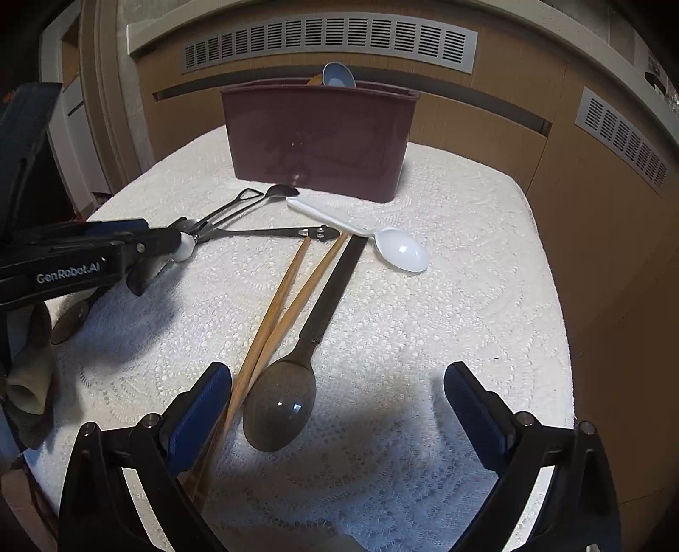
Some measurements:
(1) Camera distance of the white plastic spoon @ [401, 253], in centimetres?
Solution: 18.1 centimetres
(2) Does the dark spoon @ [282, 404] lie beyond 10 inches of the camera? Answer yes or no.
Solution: no
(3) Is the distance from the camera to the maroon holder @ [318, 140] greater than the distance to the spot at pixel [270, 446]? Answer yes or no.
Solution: yes
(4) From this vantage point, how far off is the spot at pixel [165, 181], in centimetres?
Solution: 26.5 centimetres
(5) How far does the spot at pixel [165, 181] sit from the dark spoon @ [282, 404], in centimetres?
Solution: 31.9 centimetres
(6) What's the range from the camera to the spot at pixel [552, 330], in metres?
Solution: 0.147 metres
